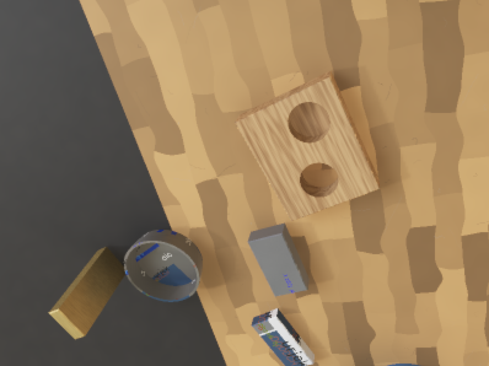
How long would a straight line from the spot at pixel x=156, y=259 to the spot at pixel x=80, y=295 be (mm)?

63

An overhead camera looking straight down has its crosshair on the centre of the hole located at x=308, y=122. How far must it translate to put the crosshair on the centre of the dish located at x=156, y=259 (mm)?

165

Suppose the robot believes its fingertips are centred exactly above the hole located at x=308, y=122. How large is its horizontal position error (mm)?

18

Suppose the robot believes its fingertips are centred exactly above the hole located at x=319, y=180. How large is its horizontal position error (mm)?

21

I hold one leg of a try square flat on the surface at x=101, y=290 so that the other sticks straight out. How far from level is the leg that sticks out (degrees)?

0

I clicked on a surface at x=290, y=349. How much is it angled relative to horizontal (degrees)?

1

